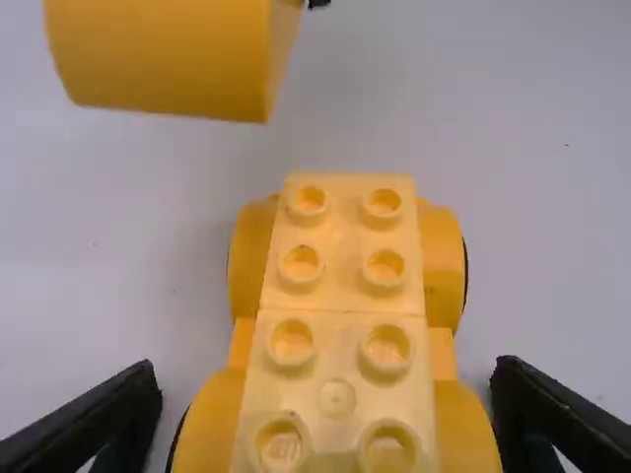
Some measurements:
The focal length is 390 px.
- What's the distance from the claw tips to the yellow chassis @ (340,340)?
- I estimate 32mm.
